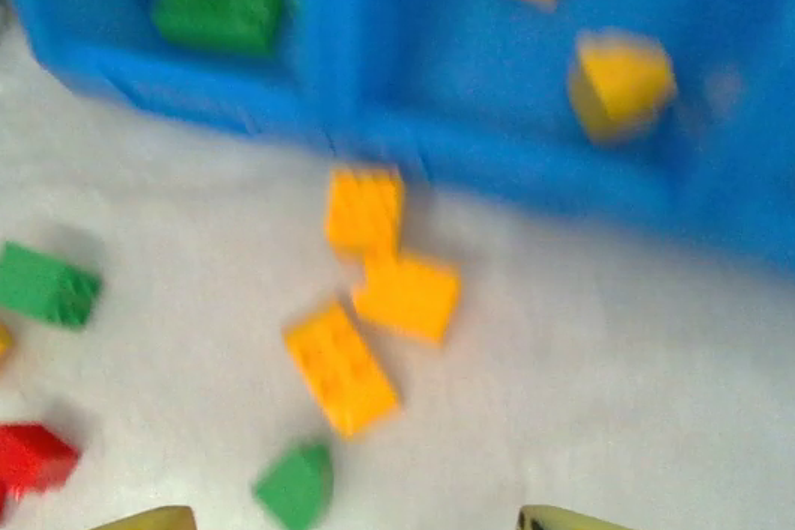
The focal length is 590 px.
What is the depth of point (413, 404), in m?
0.28
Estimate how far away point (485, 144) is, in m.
0.24
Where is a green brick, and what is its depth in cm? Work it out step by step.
Position in the image: (32, 283)
Edge pixels: (32, 316), (54, 259)
Span in the image = √((54 − 32)² + (316 − 259)²) = 61 px
Actual span ≈ 3.0 cm
Depth = focal length × actual span / span in the image = 590 × 3.0 / 61 = 29.0 cm
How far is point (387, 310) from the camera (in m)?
0.26
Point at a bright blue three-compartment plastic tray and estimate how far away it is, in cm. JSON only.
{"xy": [410, 66], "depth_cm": 30.4}
